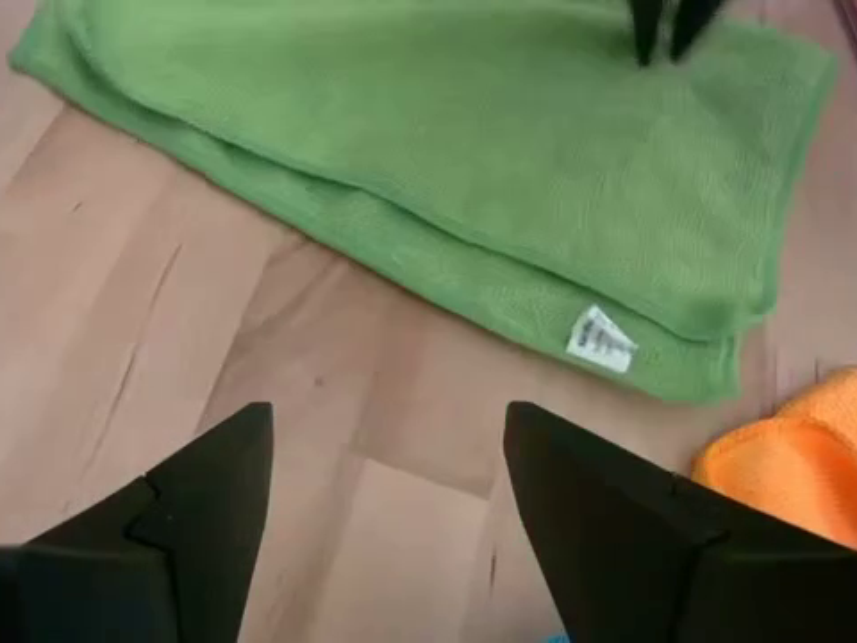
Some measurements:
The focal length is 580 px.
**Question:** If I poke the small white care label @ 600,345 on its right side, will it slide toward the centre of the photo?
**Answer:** yes

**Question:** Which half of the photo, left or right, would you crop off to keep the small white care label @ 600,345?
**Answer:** left

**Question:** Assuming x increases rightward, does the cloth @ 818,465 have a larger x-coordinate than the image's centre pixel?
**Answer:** yes

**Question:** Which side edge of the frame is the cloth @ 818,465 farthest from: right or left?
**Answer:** left

